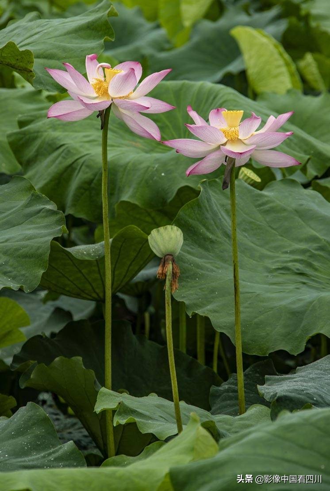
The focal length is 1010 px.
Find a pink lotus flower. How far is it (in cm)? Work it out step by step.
Pixel: (232, 141)
Edge pixels: (163, 142), (291, 134)
Span in pixels = √((291 − 163)² + (142 − 134)²) = 128 px
Real span ≈ 21.6 cm
Distance from the camera = focal length × real span ÷ span in pixels = 1010 × 21.6 ÷ 128 = 170.4 cm
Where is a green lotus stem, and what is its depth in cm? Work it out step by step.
Pixel: (106, 277)
Edge pixels: (106, 108), (109, 456)
Span in pixels = √((109 − 106)² + (456 − 108)²) = 348 px
Real span ≈ 61.8 cm
Distance from the camera = focal length × real span ÷ span in pixels = 1010 × 61.8 ÷ 348 = 179.4 cm
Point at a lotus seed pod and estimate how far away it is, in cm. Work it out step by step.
Pixel: (166, 240)
Edge pixels: (149, 244), (183, 237)
Span in pixels = √((183 − 149)² + (244 − 237)²) = 35 px
Real span ≈ 5.6 cm
Distance from the camera = focal length × real span ÷ span in pixels = 1010 × 5.6 ÷ 35 = 161.6 cm
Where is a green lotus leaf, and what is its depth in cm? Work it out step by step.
Pixel: (164, 415)
Edge pixels: (95, 406), (269, 420)
Span in pixels = √((269 − 95)² + (420 − 406)²) = 175 px
Real span ≈ 29.4 cm
Distance from the camera = focal length × real span ÷ span in pixels = 1010 × 29.4 ÷ 175 = 169.7 cm
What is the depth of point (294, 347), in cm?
184.6
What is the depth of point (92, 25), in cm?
203.8
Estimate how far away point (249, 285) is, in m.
1.957
